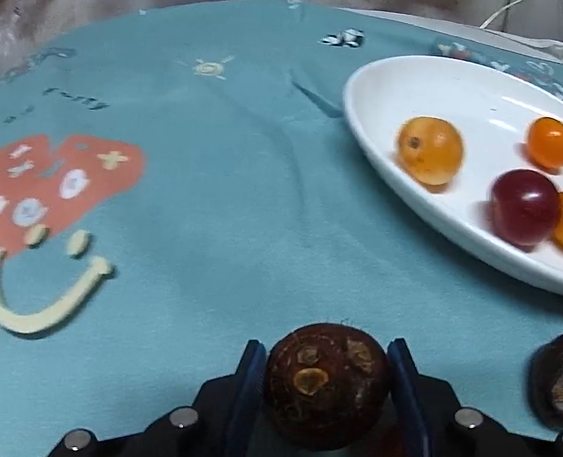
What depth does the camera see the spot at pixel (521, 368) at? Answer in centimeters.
12.3 cm
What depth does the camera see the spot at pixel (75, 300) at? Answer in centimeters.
13.6 cm
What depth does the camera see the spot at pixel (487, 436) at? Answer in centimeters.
6.1 cm
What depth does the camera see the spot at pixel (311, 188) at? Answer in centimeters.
19.0 cm
